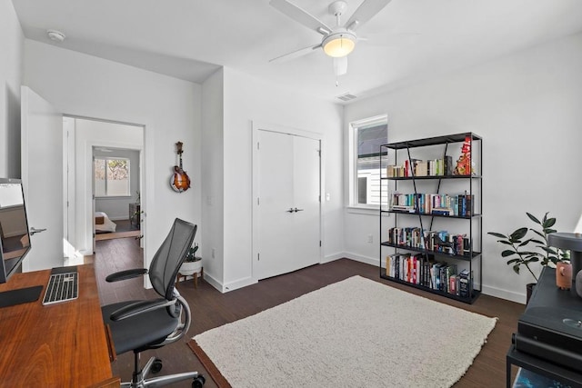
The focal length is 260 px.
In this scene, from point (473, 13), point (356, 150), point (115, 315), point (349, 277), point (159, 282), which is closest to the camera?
point (115, 315)

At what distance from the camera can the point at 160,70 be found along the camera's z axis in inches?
128

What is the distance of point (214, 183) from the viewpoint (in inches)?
132

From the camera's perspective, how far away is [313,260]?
4.16 m

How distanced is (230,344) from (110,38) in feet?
9.80

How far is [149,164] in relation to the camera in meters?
3.24

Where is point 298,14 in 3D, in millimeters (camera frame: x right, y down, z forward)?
(52, -1210, 1787)

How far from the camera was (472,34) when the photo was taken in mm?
2459

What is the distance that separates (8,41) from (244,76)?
6.76 feet

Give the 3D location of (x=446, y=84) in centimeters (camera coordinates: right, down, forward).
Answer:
(197, -139, 335)

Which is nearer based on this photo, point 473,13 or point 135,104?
point 473,13

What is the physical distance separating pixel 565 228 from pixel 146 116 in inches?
184

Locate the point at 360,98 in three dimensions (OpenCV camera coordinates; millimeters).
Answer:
(1124, -1543, 4273)

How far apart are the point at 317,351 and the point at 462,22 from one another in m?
2.97

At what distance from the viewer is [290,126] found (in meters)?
3.84

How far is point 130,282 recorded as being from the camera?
343cm

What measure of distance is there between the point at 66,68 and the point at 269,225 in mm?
2808

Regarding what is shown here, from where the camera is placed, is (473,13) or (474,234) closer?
(473,13)

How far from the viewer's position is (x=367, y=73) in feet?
10.8

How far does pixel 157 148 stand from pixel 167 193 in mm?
573

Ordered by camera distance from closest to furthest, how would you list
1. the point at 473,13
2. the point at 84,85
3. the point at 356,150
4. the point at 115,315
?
the point at 115,315 → the point at 473,13 → the point at 84,85 → the point at 356,150

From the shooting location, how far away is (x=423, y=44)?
8.68 feet
